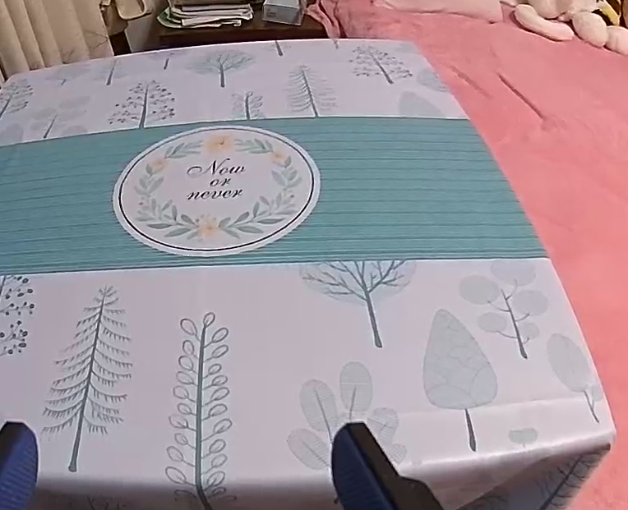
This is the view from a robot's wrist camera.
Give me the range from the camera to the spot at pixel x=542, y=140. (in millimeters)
around 830 mm
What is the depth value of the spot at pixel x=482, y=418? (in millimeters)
around 329 mm
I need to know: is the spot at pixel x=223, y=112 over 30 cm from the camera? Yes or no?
yes
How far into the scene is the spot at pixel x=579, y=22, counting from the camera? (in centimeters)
around 124.5 cm
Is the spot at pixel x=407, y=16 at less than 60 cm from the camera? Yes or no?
no
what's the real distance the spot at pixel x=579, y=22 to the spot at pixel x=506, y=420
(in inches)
around 55.0 in
